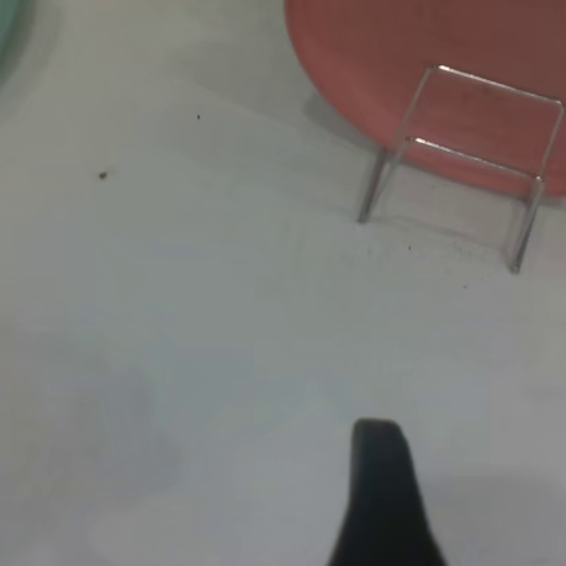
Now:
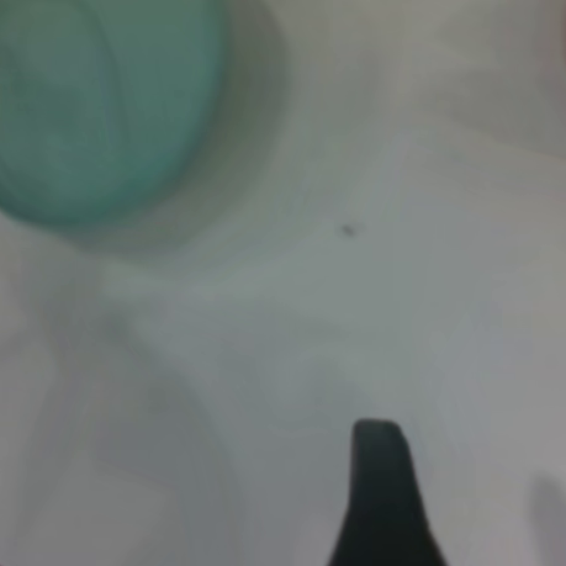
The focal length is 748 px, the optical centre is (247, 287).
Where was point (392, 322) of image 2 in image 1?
[152, 256]
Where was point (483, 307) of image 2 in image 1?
[230, 242]
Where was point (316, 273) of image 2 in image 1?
[82, 212]
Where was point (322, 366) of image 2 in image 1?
[87, 297]
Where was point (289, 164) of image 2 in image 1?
[55, 110]
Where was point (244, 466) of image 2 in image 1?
[9, 393]
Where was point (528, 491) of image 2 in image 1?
[262, 393]
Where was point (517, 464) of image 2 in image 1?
[254, 371]
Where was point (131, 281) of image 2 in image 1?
out of view
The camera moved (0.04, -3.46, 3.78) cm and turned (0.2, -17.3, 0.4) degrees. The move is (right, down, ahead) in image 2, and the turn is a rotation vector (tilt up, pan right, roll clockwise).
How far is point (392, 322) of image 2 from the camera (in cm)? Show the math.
In image 1: (152, 256)
Lens distortion: small
With the camera's turn undone = (152, 256) rotated by (-0.2, 17.3, -0.4) degrees = (380, 258)
Parallax in y = 258 - 322 = -64 px
Pixels from centre = 258 - 287 = -29 px
Depth = (focal length × move down - pixels from centre × move ahead) / parallax = (748 × (-3.46) - (-29) × 3.78) / (-64) = (-2588.08 - (-109.62)) / (-64) = -2478.46 / (-64) = 38.7 cm
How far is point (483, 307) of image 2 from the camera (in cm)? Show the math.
In image 1: (230, 242)
Lens distortion: small
With the camera's turn undone = (230, 242) rotated by (-0.2, 17.3, -0.4) degrees = (461, 242)
Parallax in y = 242 - 307 = -65 px
Pixels from centre = 242 - 287 = -45 px
Depth = (focal length × move down - pixels from centre × move ahead) / parallax = (748 × (-3.46) - (-45) × 3.78) / (-65) = (-2588.08 - (-170.1)) / (-65) = -2417.98 / (-65) = 37.2 cm
